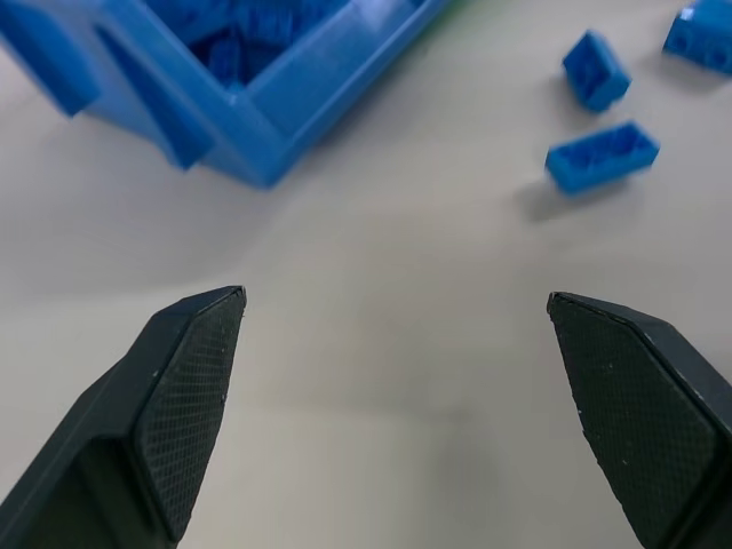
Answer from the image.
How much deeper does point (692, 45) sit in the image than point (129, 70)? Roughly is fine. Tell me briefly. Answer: 3 cm behind.
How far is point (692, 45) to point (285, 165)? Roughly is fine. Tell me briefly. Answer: About 17 cm.
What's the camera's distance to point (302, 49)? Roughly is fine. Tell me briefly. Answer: 15 cm, roughly.
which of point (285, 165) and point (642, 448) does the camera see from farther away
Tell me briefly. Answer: Point (285, 165) is further.
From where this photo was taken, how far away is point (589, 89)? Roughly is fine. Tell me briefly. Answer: 18 cm, roughly.
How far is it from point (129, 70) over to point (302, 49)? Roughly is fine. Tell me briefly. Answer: Just about 6 cm.
